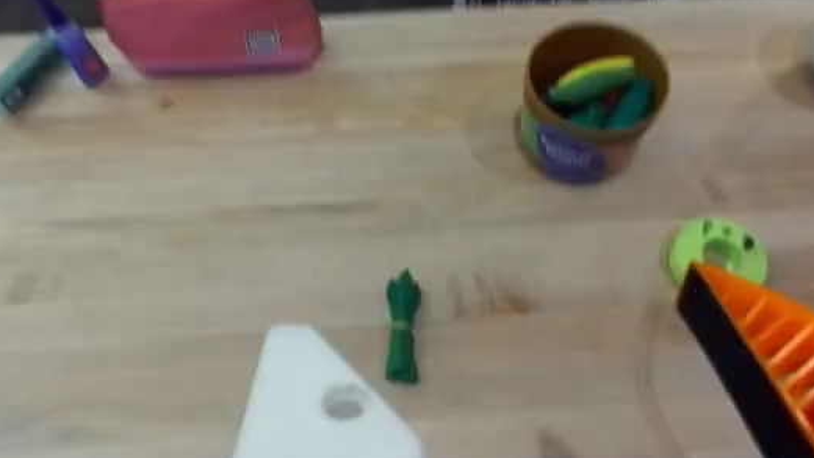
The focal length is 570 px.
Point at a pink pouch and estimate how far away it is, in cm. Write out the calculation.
Pixel: (196, 27)
Edges: (107, 29), (320, 23)
Span in pixels = √((320 - 107)² + (29 - 23)²) = 213 px
Physical span ≈ 24.3 cm
Depth = focal length × physical span / span in pixels = 570 × 24.3 / 213 = 65.0 cm
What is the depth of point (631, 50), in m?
0.602
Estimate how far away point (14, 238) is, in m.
0.599
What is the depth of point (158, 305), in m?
0.558
